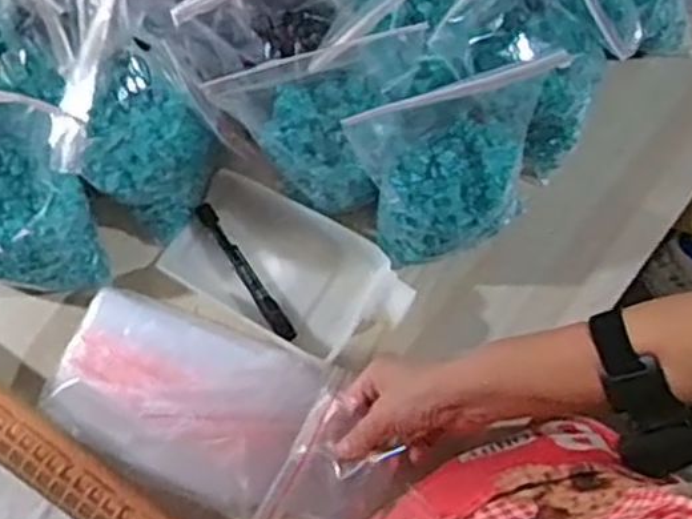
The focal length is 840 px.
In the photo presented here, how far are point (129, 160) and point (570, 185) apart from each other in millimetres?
359

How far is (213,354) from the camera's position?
2.129 ft

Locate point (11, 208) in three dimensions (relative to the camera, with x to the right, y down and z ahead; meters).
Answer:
(-0.254, -0.039, 0.633)

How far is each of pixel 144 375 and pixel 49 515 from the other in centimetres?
11.5

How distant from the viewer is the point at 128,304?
0.665 metres

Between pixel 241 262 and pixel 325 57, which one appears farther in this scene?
pixel 241 262

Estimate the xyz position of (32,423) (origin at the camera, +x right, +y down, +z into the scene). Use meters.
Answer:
(-0.228, 0.119, 0.610)

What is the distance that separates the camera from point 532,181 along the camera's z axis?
70.0 centimetres

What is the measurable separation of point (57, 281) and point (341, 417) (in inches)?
9.84

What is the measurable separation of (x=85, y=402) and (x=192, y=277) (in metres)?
0.130

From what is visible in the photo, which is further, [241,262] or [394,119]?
[241,262]

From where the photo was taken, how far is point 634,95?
71.1cm

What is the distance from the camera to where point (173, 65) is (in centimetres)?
64.5

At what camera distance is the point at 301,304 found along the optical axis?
0.686 m

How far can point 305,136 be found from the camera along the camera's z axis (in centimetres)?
63.9

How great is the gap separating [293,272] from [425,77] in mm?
190

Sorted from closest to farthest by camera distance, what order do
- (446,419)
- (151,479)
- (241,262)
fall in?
(446,419), (151,479), (241,262)

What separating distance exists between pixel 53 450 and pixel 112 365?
0.072 meters

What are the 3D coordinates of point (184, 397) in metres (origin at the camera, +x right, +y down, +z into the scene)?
(-0.120, 0.102, 0.624)

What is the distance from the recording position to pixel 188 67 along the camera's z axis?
672mm

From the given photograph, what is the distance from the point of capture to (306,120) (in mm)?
637

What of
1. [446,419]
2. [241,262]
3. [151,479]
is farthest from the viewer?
[241,262]

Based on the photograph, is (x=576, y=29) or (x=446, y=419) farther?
(x=576, y=29)
